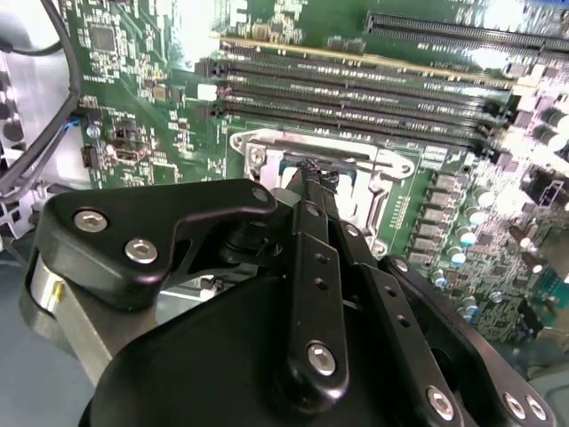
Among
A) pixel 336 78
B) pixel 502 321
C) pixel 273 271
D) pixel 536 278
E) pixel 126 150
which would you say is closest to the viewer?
pixel 273 271

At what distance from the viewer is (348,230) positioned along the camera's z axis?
0.124m

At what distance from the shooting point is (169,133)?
20.3 centimetres

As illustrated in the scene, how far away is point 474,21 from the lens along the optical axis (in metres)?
0.153

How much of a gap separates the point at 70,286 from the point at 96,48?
6.41 inches

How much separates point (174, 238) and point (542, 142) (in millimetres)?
187

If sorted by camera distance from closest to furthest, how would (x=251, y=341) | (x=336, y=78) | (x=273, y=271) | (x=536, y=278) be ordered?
(x=251, y=341) → (x=273, y=271) → (x=336, y=78) → (x=536, y=278)

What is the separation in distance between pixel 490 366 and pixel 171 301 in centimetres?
21.2

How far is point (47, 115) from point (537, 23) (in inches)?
10.66

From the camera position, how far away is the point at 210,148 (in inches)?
8.01

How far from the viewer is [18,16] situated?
7.63 inches

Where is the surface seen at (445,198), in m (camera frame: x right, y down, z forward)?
(0.089, -0.007, 0.192)

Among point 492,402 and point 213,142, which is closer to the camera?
point 492,402

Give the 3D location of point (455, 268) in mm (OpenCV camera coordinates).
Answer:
(109, 36, 222)

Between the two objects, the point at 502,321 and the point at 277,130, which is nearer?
the point at 277,130

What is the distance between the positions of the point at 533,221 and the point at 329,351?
0.191 meters

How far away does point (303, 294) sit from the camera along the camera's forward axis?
0.248ft

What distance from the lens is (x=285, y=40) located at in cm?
17.0

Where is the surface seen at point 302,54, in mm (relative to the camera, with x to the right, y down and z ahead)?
(9, -75, 169)

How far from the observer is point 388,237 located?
217 millimetres

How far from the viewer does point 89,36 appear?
7.15 inches

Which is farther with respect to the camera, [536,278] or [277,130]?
[536,278]

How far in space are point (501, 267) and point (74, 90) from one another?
26.5cm
